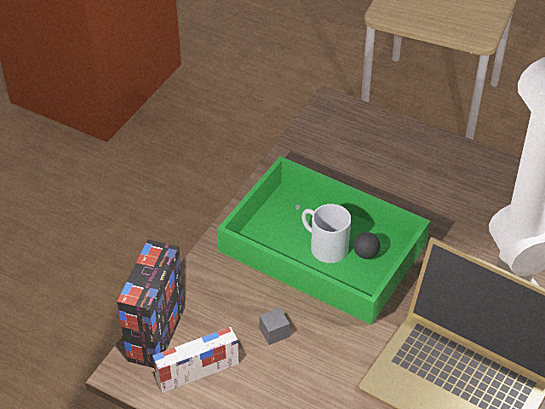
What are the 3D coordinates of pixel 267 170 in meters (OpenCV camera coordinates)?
(-0.011, -0.076, 2.383)

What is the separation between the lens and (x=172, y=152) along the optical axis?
12.006 ft

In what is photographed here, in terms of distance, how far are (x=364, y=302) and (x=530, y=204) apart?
0.40 metres

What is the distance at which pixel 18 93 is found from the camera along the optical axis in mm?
3762

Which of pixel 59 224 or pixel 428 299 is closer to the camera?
pixel 428 299

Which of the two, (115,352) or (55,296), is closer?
(115,352)

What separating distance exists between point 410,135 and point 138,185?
1.26 m

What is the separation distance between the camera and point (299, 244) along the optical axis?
2328 millimetres

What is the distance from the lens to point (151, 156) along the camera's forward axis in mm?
3645

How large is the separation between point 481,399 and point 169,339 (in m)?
0.63

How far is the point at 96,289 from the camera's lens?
10.670 feet

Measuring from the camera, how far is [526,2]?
423.3cm

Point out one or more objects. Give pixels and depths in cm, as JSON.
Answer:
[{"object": "box", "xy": [196, 360], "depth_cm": 204.5}, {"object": "cube", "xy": [274, 325], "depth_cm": 212.6}]

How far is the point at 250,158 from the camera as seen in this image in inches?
143.16

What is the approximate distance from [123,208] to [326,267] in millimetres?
1346

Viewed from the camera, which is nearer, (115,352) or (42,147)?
(115,352)

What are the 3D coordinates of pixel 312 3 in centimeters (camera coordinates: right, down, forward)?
(15.9, -80.4, 423.2)

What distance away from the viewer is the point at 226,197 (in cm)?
351.4
